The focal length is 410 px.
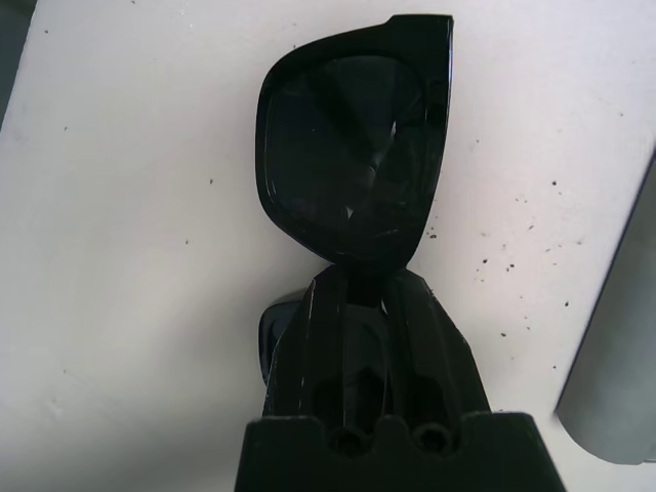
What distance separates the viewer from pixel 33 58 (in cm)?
10.3

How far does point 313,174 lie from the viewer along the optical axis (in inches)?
4.36

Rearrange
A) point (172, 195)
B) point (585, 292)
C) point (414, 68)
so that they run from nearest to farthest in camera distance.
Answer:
1. point (414, 68)
2. point (172, 195)
3. point (585, 292)

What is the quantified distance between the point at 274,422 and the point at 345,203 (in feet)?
0.210

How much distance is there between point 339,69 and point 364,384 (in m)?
0.094

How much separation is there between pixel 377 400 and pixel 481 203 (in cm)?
7.3

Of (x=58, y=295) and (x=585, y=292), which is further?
(x=585, y=292)

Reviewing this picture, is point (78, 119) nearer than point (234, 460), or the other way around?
point (78, 119)

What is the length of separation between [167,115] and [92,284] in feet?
0.199

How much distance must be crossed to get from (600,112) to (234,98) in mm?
112

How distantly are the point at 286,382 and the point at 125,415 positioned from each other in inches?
4.16

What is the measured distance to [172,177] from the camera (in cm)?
11.9

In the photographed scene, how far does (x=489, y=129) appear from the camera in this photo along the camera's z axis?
4.89 inches

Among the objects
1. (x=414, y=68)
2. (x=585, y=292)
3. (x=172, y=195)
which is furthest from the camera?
(x=585, y=292)

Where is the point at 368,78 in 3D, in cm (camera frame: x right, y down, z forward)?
(1.1, -4.2, 10.1)

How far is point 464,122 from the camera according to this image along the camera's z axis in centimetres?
12.2

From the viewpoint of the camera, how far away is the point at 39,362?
0.456 ft

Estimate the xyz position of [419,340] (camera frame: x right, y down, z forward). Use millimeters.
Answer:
(20, 21, 87)

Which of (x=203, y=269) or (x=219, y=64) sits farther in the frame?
(x=203, y=269)

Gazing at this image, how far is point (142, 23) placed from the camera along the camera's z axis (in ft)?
0.336

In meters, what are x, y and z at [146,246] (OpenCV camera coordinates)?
(-0.056, 0.000, 0.127)

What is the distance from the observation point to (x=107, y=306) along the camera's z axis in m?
0.133

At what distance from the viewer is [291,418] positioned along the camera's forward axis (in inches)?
2.51
